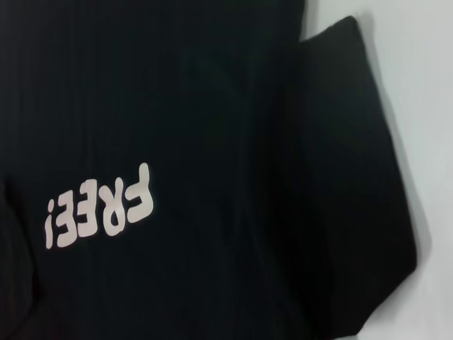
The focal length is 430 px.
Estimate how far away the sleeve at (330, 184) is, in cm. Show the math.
Actual size: about 16.3 cm
Edge pixels: (297, 49), (365, 320)
Apparent size = sqrt((365 - 297)^2 + (320 - 49)^2) = 279 px
Depth = focal length * actual size / apparent size = 430 * 16.3 / 279 = 25.1 cm
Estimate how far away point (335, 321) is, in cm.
23.8
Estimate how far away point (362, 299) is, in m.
0.230
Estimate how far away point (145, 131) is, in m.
0.367
